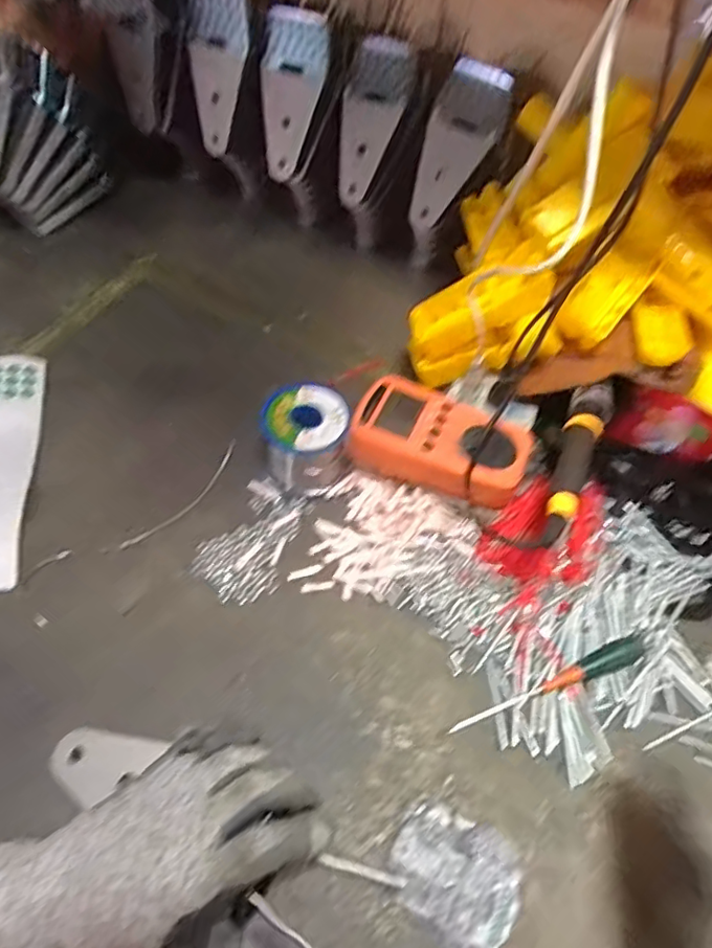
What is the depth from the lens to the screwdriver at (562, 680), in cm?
39.5
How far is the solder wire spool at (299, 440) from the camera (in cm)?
46.6
